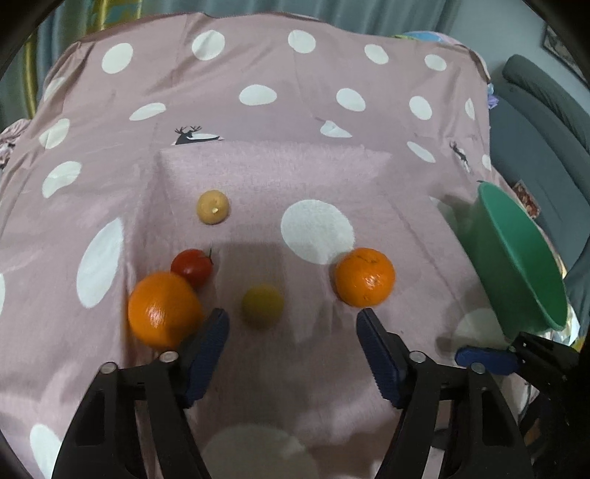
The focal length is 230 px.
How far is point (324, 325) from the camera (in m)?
0.151
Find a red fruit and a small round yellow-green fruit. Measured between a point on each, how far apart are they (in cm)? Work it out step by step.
Red fruit: pixel (193, 265), depth ≈ 13.5 cm
Small round yellow-green fruit: pixel (263, 301), depth ≈ 13.2 cm
Difference across the image ≈ 5.0 cm
Depth difference = 13.5 - 13.2 = 0.3 cm
Distance = √(difference across the image² + depth difference²) = √(5.0² + 0.3²) = 5.0 cm
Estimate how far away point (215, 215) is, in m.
0.169
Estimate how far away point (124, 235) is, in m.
0.122
